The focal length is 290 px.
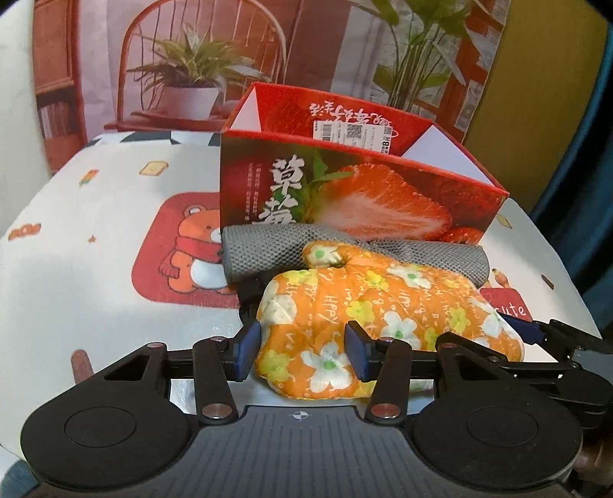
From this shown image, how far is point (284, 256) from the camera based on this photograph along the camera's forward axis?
23.3 cm

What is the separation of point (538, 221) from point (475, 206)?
0.579 metres

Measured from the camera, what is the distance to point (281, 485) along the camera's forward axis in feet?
0.129

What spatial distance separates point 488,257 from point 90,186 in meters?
0.565

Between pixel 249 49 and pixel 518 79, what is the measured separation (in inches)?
24.47

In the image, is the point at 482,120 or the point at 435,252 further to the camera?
the point at 482,120

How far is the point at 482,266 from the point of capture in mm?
246

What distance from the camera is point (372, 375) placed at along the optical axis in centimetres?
10.1

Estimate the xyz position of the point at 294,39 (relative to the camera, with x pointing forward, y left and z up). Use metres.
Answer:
(0.455, 0.018, 0.446)

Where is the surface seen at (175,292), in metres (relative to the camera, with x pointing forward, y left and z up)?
(0.227, 0.108, -0.027)

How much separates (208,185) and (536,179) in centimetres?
77.4

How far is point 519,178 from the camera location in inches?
22.64

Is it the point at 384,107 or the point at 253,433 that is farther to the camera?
the point at 384,107

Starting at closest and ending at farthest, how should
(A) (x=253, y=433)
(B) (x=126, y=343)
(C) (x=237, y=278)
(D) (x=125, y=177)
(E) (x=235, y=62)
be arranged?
(A) (x=253, y=433) < (B) (x=126, y=343) < (C) (x=237, y=278) < (D) (x=125, y=177) < (E) (x=235, y=62)

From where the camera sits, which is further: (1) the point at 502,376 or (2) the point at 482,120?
(2) the point at 482,120

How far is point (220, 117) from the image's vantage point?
1.868 feet

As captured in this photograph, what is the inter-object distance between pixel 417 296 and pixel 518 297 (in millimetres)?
247

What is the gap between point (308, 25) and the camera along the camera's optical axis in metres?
0.433

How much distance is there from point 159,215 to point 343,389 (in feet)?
0.849

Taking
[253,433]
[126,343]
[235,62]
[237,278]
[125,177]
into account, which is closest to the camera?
[253,433]

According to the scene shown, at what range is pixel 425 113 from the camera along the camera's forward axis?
578 mm

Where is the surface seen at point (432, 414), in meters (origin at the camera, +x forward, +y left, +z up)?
(0.056, -0.030, -0.036)

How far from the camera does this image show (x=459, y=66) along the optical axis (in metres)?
0.482
